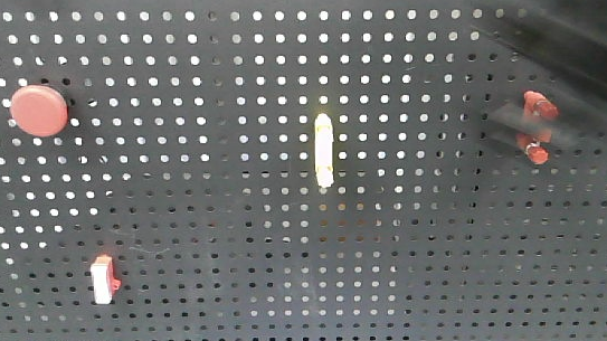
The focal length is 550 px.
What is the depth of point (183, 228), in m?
0.469
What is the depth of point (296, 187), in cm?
45.7
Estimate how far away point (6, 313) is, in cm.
50.3
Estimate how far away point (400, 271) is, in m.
0.491
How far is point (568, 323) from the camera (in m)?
0.520
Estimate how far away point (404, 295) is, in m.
0.502
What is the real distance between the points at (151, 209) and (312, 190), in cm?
13.5
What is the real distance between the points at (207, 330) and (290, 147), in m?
0.202
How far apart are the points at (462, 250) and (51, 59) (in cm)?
36.4
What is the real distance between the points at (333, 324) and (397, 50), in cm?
25.8
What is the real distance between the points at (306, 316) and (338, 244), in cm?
8.5
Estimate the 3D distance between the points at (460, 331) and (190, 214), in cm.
27.6
